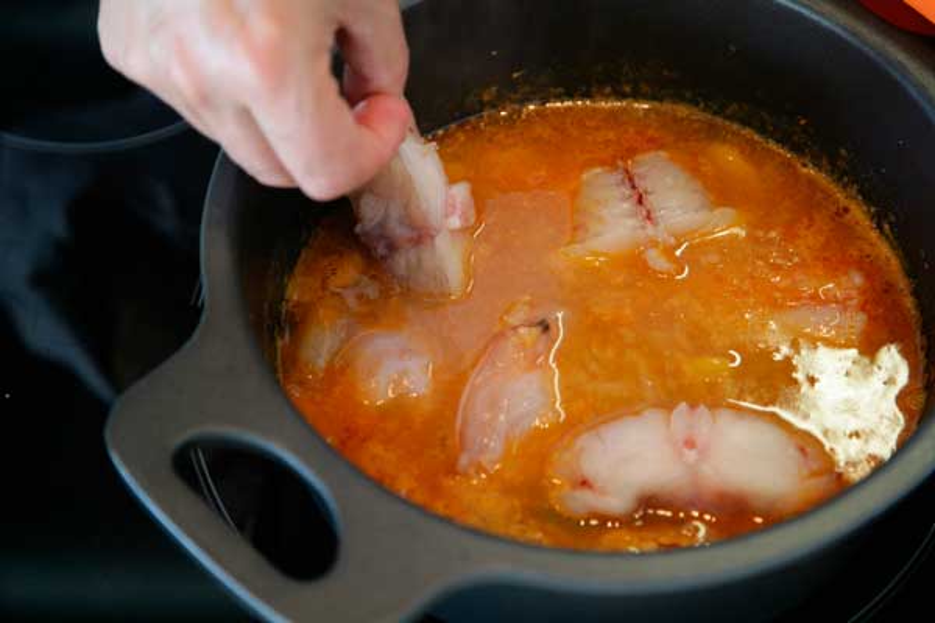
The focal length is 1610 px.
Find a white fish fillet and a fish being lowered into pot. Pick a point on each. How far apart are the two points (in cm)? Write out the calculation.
White fish fillet: pixel (684, 463), depth ≈ 57.3 cm
Fish being lowered into pot: pixel (418, 220), depth ≈ 62.2 cm
Offset across the image ≈ 13.1 cm
Depth offset = 62.2 − 57.3 = 4.9 cm
Straight-line distance = √(offset across the image² + depth offset²) = √(13.1² + 4.9²) = 14.0 cm
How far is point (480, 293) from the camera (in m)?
0.648
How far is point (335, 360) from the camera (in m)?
0.631
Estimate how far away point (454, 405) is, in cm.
61.0
